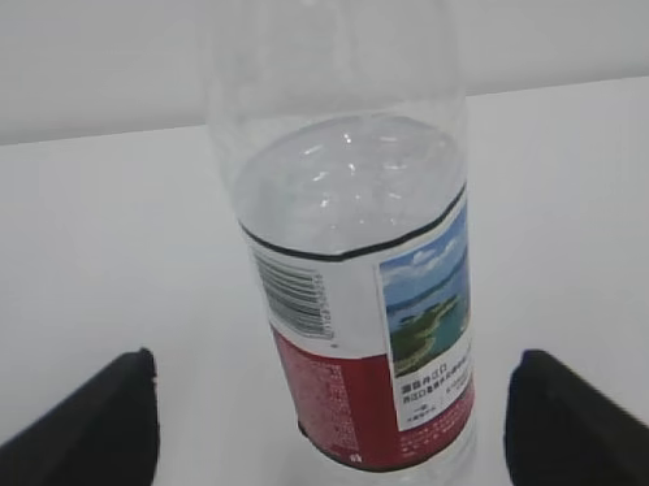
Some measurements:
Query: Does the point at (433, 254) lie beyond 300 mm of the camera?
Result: No
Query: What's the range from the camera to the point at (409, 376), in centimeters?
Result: 18 cm
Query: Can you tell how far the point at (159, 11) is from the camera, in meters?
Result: 0.44 m
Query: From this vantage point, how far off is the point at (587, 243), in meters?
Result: 0.32 m
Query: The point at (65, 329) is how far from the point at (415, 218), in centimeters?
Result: 24 cm
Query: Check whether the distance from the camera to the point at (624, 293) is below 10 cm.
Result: No
